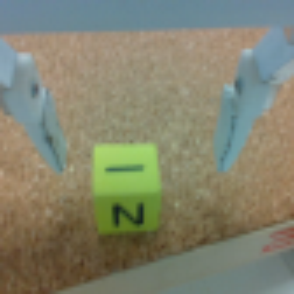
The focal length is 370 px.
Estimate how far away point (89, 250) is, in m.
0.201
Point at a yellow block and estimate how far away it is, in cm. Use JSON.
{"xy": [127, 187], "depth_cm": 18.6}
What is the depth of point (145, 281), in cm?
21.3
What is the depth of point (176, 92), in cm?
30.0
